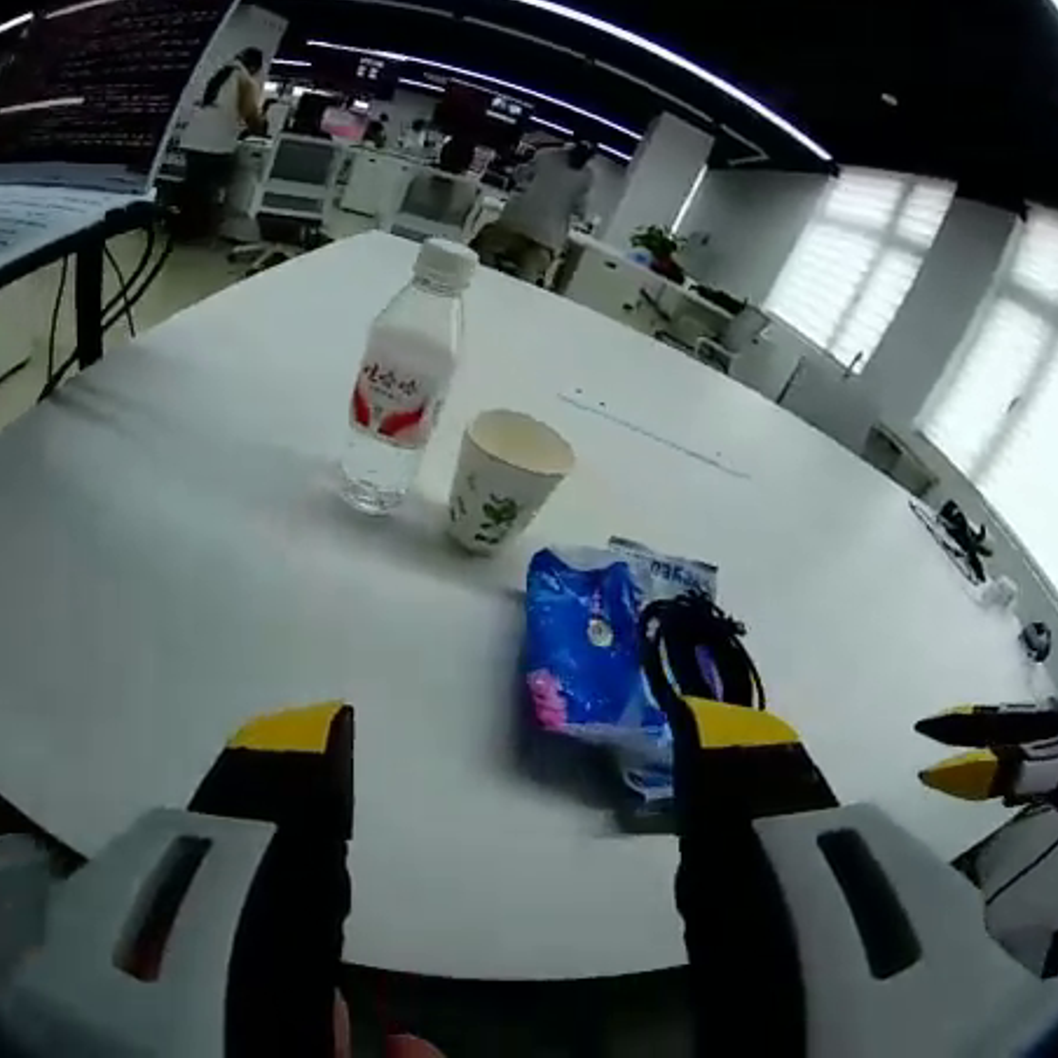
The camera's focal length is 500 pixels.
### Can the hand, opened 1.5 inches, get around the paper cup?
No.

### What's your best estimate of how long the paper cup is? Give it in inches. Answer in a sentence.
It measures roughly 3.8 inches.

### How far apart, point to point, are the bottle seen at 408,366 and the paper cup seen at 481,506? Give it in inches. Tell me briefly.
3.9 inches

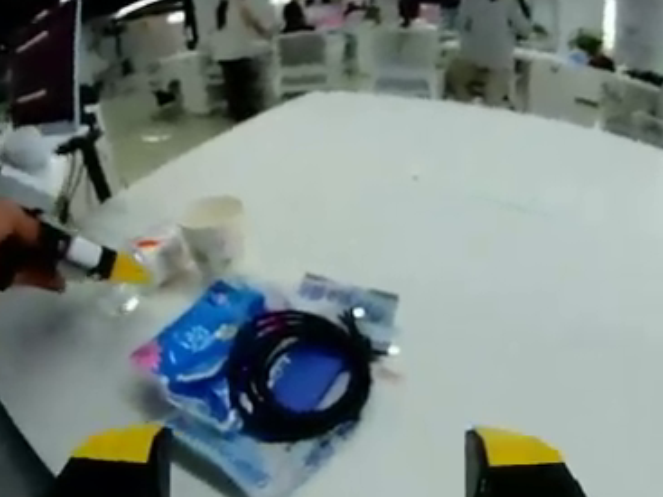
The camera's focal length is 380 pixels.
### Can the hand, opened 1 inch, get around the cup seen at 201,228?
No.

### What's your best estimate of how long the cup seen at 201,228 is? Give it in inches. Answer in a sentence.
It measures roughly 3.4 inches.

